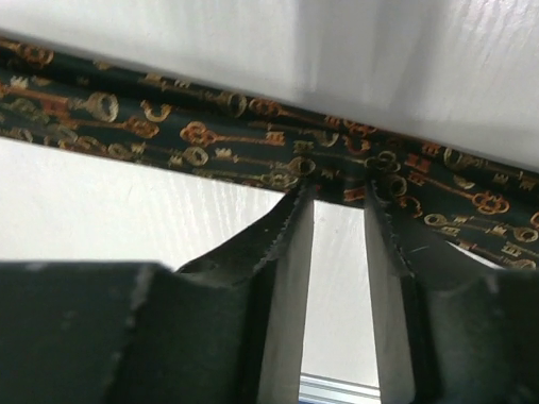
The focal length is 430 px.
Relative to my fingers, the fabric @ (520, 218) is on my right.
